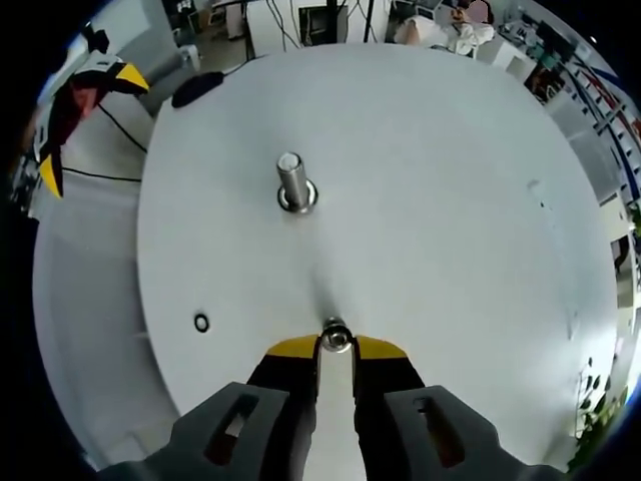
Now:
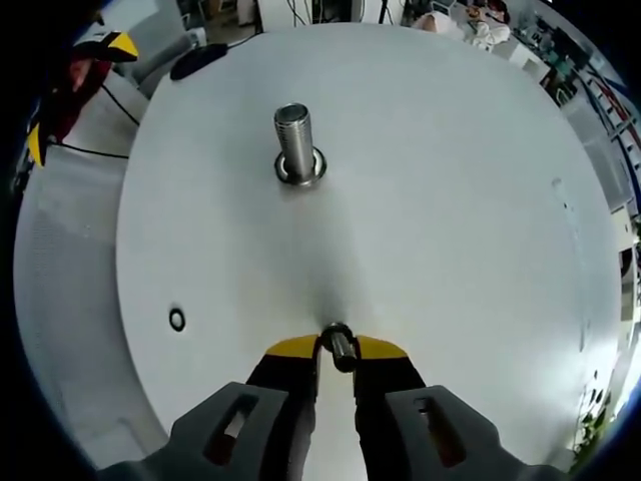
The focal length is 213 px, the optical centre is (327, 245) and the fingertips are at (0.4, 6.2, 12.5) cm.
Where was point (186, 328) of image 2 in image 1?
[210, 329]
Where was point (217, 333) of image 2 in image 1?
[237, 331]
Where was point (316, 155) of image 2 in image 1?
[310, 186]
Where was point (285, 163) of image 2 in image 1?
[286, 195]
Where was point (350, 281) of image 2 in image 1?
[342, 286]
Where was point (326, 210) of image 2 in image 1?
[321, 230]
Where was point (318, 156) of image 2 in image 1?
[312, 187]
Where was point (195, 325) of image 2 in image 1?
[219, 327]
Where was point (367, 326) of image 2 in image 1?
[365, 327]
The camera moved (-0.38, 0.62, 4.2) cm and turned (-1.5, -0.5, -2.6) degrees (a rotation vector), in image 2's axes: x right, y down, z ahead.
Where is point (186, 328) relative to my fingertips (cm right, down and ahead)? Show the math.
Same point in image 1: (210, 329)
Lens distortion: too large to triangulate
Depth by eye ≈ 13.0 cm
Right of the camera ≈ -11.0 cm
Down from the camera ≈ 6.5 cm
From the fingertips = (right, down, depth) - fingertips = (-11.0, 6.5, 13.0) - (0.4, 6.2, 12.5) = (-11.4, 0.3, 0.5) cm
Between the fingers? no
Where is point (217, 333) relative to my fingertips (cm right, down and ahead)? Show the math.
Same point in image 1: (237, 331)
Lens distortion: too large to triangulate
Depth by eye ≈ 13.1 cm
Right of the camera ≈ -8.0 cm
Down from the camera ≈ 6.4 cm
From the fingertips = (right, down, depth) - fingertips = (-8.0, 6.4, 13.1) - (0.4, 6.2, 12.5) = (-8.4, 0.2, 0.6) cm
Between the fingers? no
